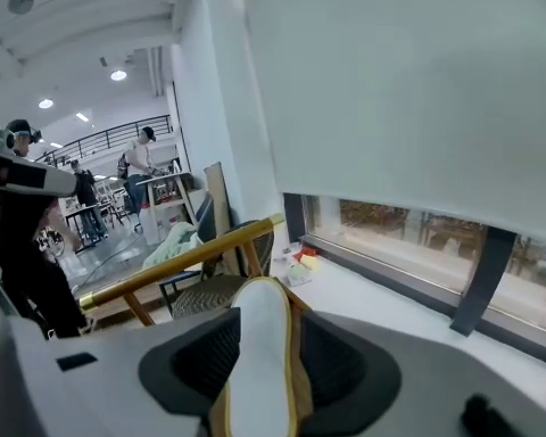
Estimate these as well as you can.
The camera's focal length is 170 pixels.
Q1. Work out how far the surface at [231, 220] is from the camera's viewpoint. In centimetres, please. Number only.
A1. 126.3

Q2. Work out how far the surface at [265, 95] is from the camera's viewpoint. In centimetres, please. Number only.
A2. 76.0

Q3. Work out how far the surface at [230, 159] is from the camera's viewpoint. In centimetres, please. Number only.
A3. 86.3

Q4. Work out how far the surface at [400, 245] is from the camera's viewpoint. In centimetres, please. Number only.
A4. 67.6

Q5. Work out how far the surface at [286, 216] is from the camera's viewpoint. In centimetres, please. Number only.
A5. 102.1

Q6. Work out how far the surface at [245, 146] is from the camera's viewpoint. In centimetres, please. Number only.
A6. 83.2

